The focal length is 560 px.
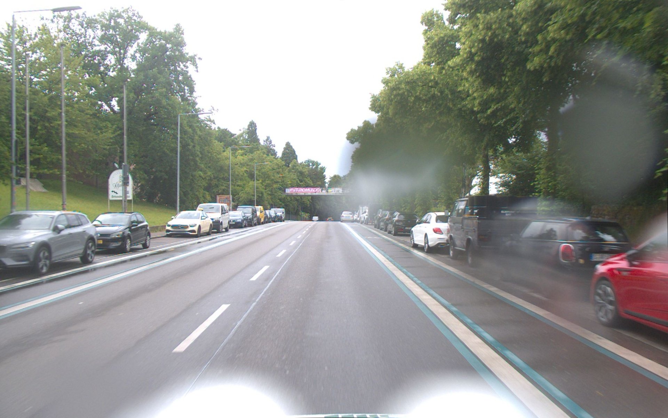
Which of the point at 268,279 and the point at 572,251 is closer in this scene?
the point at 572,251

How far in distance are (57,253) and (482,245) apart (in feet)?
36.2

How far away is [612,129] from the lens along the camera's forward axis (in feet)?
81.5

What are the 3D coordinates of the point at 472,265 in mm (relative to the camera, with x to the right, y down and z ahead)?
(3703, 1582, 15615)

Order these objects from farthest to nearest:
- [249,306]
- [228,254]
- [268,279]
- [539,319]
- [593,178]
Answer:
[593,178], [228,254], [268,279], [249,306], [539,319]

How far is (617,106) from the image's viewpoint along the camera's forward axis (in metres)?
24.3

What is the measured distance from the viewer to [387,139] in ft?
168

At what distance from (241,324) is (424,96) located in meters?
20.0

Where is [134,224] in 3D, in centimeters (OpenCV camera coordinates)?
(-781, 68, 2140)

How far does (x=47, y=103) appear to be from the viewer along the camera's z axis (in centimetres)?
4118

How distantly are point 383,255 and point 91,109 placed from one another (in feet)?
132

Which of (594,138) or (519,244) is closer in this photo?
(519,244)

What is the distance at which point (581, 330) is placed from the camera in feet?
23.8

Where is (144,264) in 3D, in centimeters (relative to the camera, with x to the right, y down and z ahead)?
(-549, 158, 1583)

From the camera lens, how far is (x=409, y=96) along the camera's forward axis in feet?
82.9

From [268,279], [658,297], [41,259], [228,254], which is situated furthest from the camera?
[228,254]

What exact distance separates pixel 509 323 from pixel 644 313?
5.39 ft

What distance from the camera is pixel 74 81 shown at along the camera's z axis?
43.9 metres

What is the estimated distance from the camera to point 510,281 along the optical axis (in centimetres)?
1230

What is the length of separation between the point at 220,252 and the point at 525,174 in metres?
23.9

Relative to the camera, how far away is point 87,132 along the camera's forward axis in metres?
48.5

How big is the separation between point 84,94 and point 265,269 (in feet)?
123

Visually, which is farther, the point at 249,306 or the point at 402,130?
the point at 402,130
